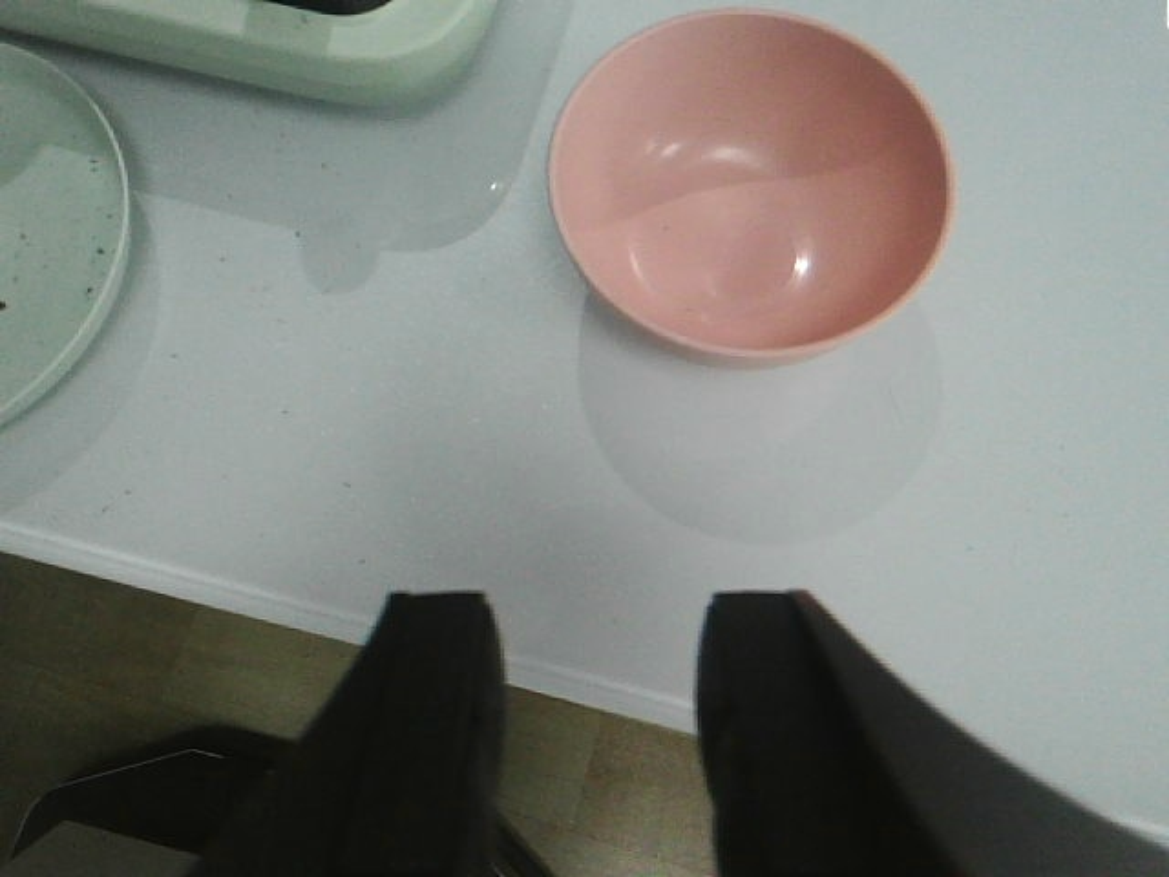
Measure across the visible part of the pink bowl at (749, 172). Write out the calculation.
Real size ~ 13.3 cm
Opposite edges: (559, 120), (938, 247)
Size in the image = sqrt((938 - 559)**2 + (247 - 120)**2) = 400 px
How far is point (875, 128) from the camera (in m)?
0.32
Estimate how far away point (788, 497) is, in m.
0.33
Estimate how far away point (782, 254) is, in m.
0.35
